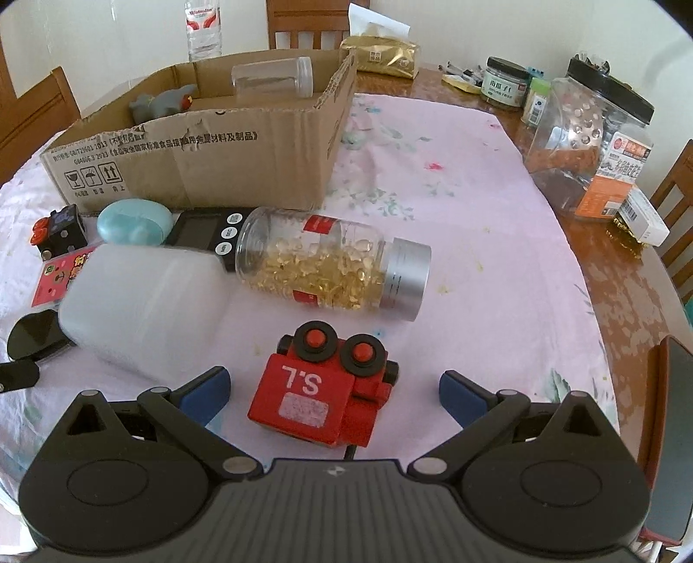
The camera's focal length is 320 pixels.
In reality, the red toy train @ (x=323, y=388) is 50 mm wide.
The cardboard box @ (x=225, y=153) appears at a camera distance of 176 mm.
